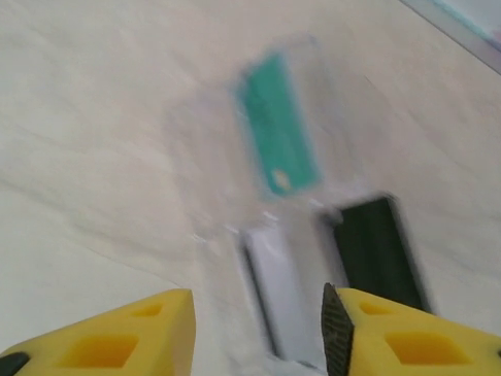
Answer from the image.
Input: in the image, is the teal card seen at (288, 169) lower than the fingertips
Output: No.
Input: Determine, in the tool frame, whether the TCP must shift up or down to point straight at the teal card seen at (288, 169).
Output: In the gripper's frame, pointing straight at the teal card seen at (288, 169) requires the gripper to move down.
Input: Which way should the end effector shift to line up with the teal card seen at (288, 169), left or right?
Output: Measured against the claw, the teal card seen at (288, 169) lies right.
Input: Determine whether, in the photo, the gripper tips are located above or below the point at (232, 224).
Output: In the photo, the gripper tips are below the point at (232, 224).
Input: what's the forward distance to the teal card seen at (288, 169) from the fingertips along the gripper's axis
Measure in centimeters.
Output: The approach depth from the fingertips to the teal card seen at (288, 169) is about 15.4 centimeters.
